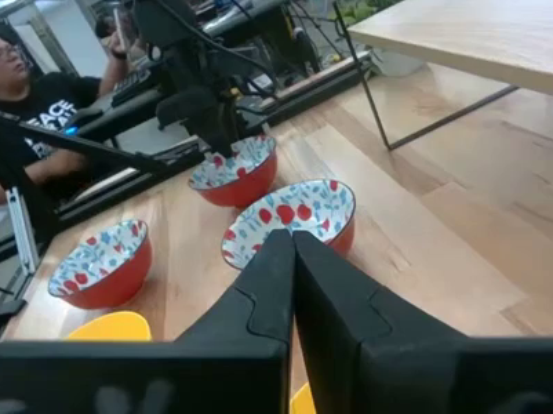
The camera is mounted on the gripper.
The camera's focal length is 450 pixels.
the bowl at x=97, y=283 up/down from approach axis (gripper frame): 20.0 cm down
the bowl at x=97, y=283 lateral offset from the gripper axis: 15.6 cm left
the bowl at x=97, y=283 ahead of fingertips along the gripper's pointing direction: 26.9 cm
